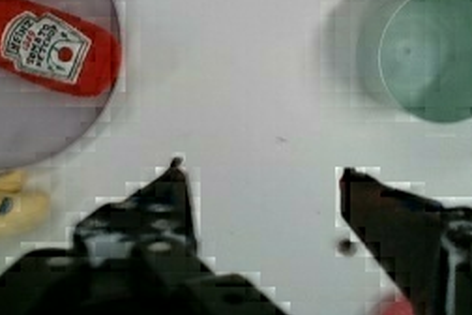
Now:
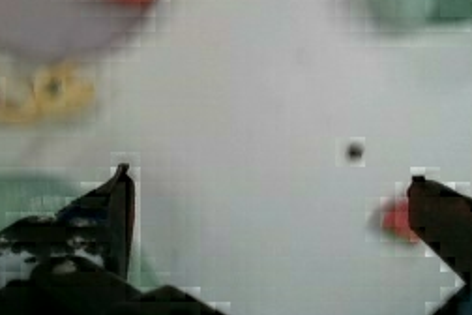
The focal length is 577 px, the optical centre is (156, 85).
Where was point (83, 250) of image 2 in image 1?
on the gripper
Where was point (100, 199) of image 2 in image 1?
on the gripper
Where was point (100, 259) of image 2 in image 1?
on the gripper
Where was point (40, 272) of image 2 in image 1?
on the gripper
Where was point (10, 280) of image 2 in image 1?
on the gripper
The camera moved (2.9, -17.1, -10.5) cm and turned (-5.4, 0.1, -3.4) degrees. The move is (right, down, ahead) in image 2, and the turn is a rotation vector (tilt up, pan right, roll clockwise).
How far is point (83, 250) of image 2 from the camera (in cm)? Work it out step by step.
In image 1: it moves with the camera, so can't triangulate
Estimated depth ≈ 11.0 cm
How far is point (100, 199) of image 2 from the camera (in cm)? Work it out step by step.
In image 1: it moves with the camera, so can't triangulate
Estimated depth ≈ 13.4 cm
